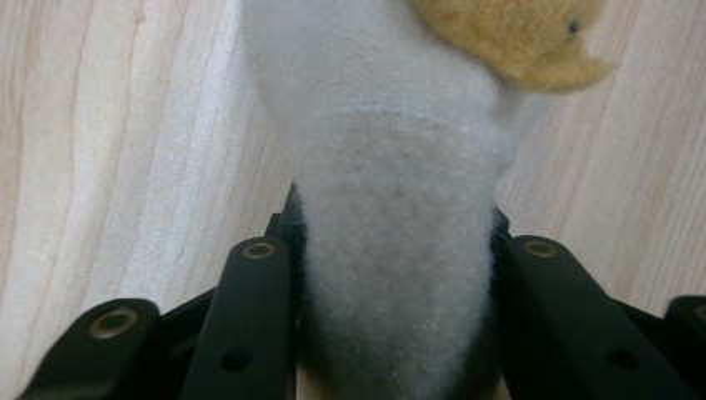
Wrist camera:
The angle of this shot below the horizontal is 87°.
